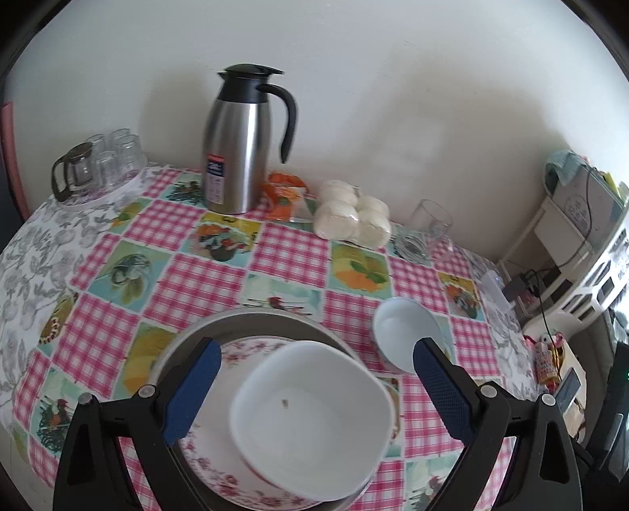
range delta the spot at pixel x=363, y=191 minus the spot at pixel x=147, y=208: 7 inches
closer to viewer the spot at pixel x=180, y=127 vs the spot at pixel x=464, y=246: the spot at pixel x=180, y=127
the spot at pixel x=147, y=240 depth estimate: 14 inches
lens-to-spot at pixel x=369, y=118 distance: 18 inches
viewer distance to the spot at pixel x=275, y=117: 19 inches
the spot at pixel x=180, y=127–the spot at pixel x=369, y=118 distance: 18 inches
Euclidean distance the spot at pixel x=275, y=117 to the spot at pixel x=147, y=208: 13 inches
